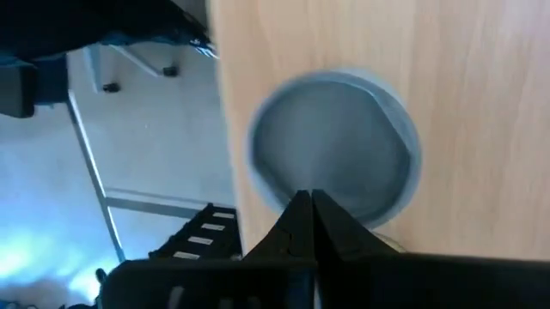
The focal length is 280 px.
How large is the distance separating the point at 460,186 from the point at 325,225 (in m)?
0.07

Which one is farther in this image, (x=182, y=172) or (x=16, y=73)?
(x=182, y=172)

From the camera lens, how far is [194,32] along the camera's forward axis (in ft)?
3.45

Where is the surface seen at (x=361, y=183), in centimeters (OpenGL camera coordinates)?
(3.8, -1.2, -12.6)

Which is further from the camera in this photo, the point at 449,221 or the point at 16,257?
the point at 16,257

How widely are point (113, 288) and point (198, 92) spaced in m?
1.30

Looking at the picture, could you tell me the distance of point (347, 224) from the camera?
0.248ft

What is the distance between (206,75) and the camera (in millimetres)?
1205

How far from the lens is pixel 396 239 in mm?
137

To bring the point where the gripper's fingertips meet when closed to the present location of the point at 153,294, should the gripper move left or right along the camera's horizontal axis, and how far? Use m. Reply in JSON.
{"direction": "left", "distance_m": 0.026}

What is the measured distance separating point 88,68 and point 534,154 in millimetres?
1701

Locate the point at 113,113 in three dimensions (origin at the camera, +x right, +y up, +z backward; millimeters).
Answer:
(-877, 231, -1475)

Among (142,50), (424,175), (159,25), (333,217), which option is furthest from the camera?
(142,50)

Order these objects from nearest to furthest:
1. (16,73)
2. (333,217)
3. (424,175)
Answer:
1. (333,217)
2. (424,175)
3. (16,73)

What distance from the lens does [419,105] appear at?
0.11m

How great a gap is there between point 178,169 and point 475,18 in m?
1.50

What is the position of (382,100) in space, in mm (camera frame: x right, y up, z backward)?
(43, 23, -115)

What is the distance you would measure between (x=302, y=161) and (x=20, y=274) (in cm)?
356.9

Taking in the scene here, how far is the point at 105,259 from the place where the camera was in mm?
2042

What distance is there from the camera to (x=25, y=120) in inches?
68.70

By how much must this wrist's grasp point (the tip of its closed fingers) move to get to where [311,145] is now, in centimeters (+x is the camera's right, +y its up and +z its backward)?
(0.5, 2.4, -1.9)

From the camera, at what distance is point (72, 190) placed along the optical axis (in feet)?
6.06

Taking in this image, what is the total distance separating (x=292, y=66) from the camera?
12.3cm

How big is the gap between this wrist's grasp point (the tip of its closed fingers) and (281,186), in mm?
30

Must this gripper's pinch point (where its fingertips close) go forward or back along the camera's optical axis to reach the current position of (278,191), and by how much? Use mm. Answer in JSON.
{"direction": "forward", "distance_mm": 29}

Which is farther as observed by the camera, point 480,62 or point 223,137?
point 223,137
